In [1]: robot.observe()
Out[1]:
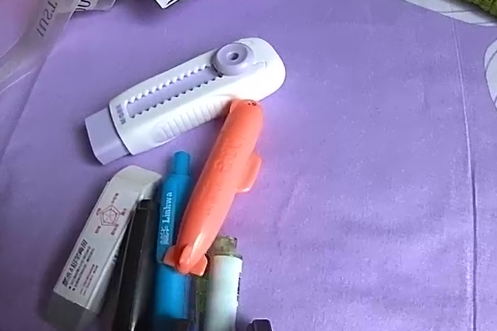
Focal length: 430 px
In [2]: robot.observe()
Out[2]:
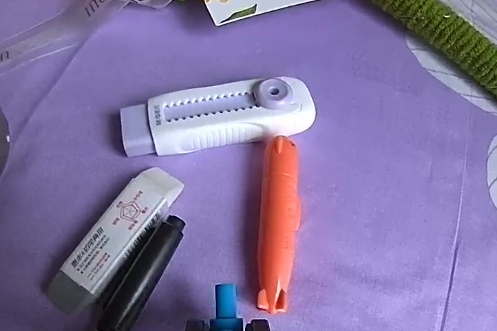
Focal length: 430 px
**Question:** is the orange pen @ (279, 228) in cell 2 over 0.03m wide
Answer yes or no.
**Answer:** no

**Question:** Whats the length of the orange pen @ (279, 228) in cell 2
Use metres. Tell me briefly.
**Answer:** Roughly 0.067m.

